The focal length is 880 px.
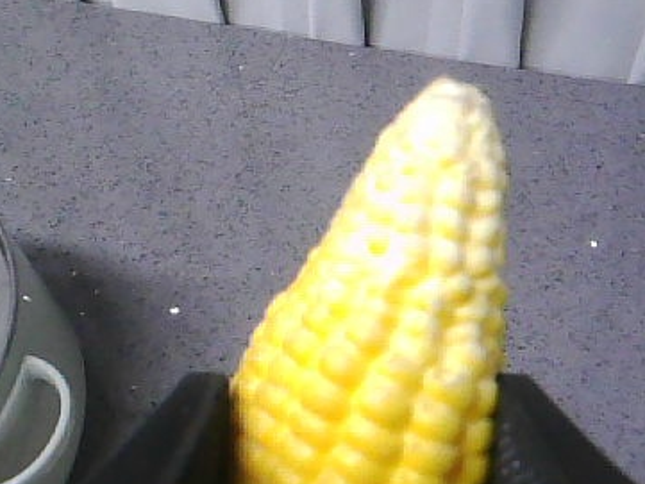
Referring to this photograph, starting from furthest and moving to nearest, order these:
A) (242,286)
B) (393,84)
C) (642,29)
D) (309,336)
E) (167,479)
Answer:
(393,84)
(642,29)
(242,286)
(309,336)
(167,479)

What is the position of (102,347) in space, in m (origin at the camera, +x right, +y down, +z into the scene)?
(-0.139, 0.067, 0.570)

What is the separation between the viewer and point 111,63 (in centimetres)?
72.7

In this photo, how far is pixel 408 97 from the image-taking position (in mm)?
684

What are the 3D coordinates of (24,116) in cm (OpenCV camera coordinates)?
(-23.2, -9.8, 69.8)

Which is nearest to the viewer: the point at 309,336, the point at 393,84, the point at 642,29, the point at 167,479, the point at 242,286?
the point at 167,479

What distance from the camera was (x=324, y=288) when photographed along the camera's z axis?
0.368 feet

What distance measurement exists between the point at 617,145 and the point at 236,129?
0.939 ft

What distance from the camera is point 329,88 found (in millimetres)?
696

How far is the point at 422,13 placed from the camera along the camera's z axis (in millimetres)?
701

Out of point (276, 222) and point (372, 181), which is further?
point (276, 222)

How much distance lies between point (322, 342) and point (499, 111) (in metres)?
0.586

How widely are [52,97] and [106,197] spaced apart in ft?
0.391

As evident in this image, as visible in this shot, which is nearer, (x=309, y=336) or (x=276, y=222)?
(x=309, y=336)

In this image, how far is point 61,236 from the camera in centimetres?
62.6

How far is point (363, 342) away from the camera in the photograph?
107mm

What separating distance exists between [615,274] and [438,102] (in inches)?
19.43

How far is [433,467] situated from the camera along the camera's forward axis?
10.5cm

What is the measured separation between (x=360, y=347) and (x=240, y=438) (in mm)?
20

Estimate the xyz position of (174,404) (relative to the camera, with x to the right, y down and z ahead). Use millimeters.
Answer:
(-17, 19, 105)

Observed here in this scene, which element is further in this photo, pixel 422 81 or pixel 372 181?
pixel 422 81

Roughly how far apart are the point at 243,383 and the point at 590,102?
60.5 cm

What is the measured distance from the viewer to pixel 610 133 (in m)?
0.647
